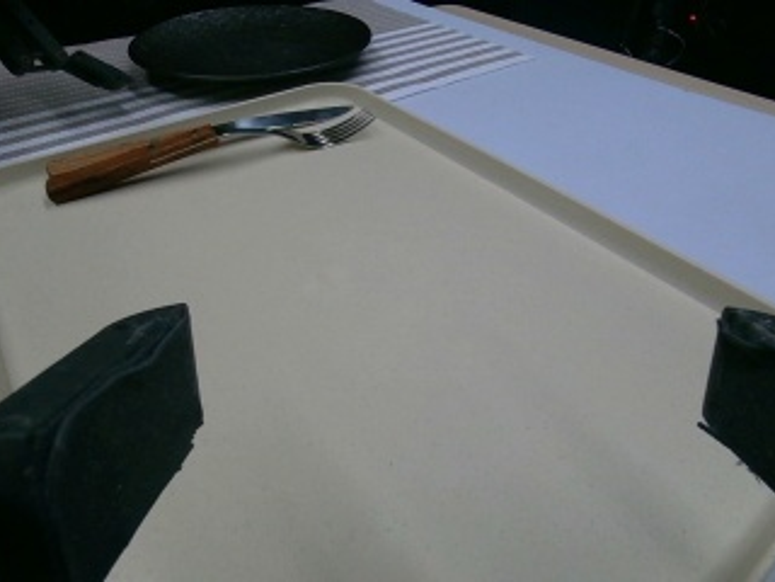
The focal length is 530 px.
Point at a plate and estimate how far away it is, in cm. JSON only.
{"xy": [240, 42], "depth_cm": 49.7}
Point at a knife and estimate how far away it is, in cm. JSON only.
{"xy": [88, 173], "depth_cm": 30.2}
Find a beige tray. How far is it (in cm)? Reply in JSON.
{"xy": [454, 338], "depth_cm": 22.1}
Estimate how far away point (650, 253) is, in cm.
25.0
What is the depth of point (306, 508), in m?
0.168
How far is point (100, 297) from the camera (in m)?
0.241
